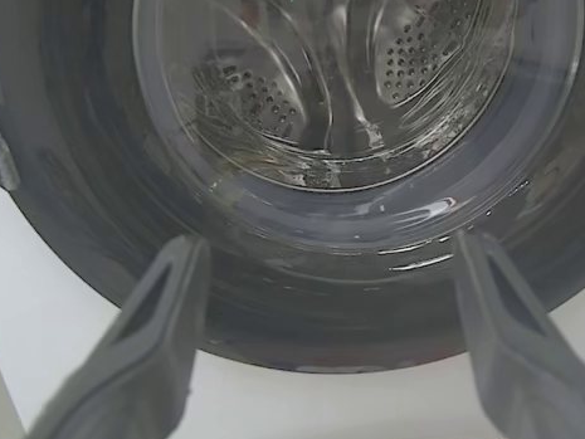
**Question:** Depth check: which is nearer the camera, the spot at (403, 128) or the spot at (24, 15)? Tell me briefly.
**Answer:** Pretty sure it's the spot at (24, 15).

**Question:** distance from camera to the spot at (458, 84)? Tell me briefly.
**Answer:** I'd say 479 millimeters.

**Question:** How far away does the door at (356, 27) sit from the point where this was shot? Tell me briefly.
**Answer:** Maybe 452 millimeters.

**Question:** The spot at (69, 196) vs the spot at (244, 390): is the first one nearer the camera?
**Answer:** yes

